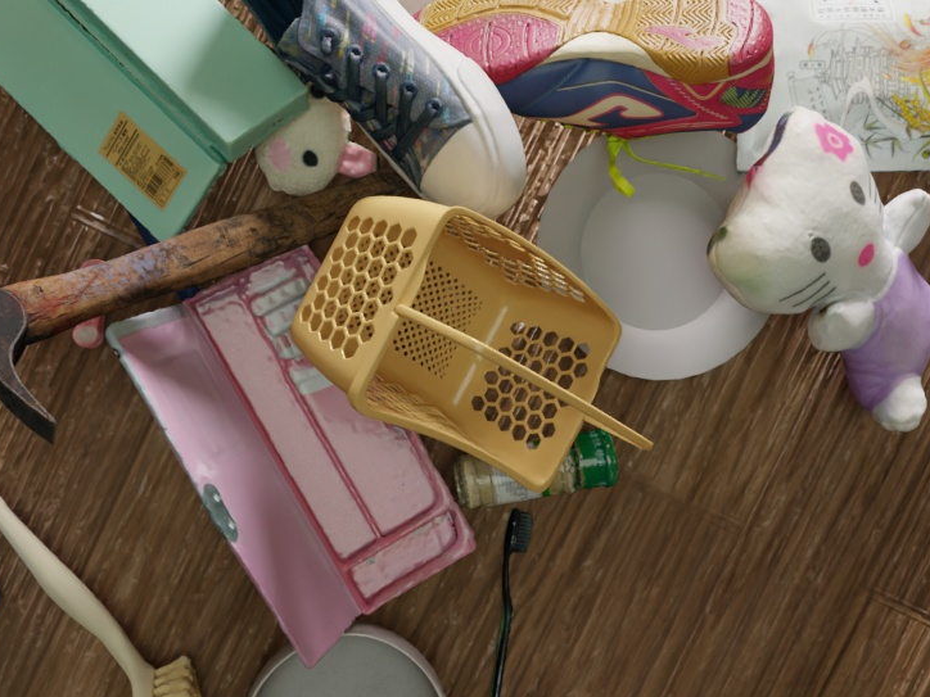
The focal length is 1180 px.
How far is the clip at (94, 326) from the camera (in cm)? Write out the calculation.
Opposite edges: (94, 259), (87, 349)
Actual span ≈ 5.8 cm
Span in the image = √((94 - 87)² + (349 - 259)²) = 90 px
Depth = focal length × actual span / span in the image = 1180 × 5.8 / 90 = 76.0 cm
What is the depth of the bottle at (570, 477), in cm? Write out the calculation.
Opposite edges: (453, 485), (616, 455)
Actual span ≈ 11.2 cm
Span in the image = √((616 - 453)² + (485 - 455)²) = 166 px
Depth = focal length × actual span / span in the image = 1180 × 11.2 / 166 = 79.6 cm
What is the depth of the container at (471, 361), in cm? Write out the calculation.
Opposite edges: (306, 290), (652, 446)
Actual span ≈ 22.3 cm
Span in the image = √((652 - 306)² + (446 - 290)²) = 380 px
Depth = focal length × actual span / span in the image = 1180 × 22.3 / 380 = 69.2 cm
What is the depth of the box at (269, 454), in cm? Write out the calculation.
Opposite edges: (205, 288), (387, 601)
Actual span ≈ 22.8 cm
Span in the image = √((387 - 205)² + (601 - 288)²) = 362 px
Depth = focal length × actual span / span in the image = 1180 × 22.8 / 362 = 74.3 cm
